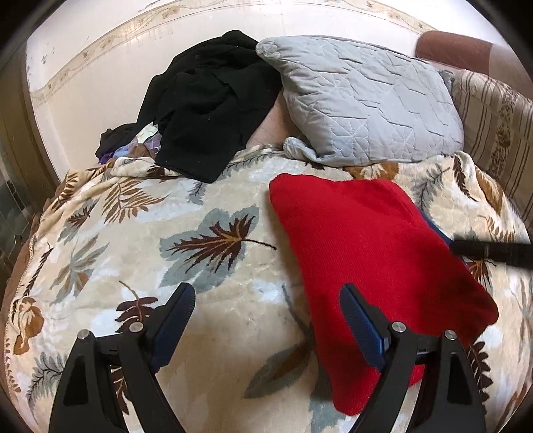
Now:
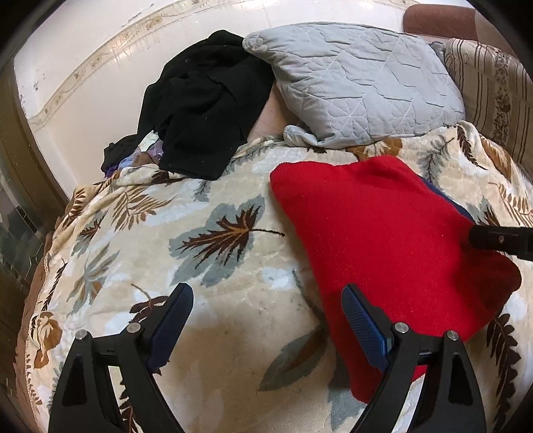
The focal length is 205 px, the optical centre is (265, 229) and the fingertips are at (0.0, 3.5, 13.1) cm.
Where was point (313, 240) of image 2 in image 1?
[308, 254]
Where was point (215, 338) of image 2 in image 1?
[202, 344]
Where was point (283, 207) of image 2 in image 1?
[279, 219]
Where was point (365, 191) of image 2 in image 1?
[360, 211]
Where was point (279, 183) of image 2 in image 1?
[278, 193]
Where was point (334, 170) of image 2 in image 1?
[333, 186]
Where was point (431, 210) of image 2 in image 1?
[421, 237]
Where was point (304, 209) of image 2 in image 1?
[302, 222]
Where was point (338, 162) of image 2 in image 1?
[336, 179]
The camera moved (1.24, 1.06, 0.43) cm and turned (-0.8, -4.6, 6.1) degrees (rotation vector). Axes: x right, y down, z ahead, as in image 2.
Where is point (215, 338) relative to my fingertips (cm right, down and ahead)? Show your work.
Match in image 1: (202, 344)
Lens distortion: too large to triangulate
Depth ≈ 16.7 cm
Right of the camera ≈ -4.7 cm
Down from the camera ≈ 10.1 cm
From the fingertips = (right, down, depth) - fingertips = (-4.7, 10.1, 16.7) - (0.0, 3.5, 13.1) = (-4.7, 6.6, 3.6) cm
Between the fingers? no
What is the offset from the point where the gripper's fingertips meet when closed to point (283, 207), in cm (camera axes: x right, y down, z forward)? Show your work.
Match in image 1: (279, 219)
Lens distortion: too large to triangulate
Depth ≈ 24.1 cm
Right of the camera = (x - centre x) × depth / focal length = (283 - 265) × 24.1 / 205 = 2.1 cm
Down from the camera = (y - centre y) × depth / focal length = (207 - 229) × 24.1 / 205 = -2.6 cm
From the fingertips = (right, down, depth) - fingertips = (2.1, -2.6, 24.1) - (0.0, 3.5, 13.1) = (2.1, -6.1, 11.0) cm
Between the fingers? no
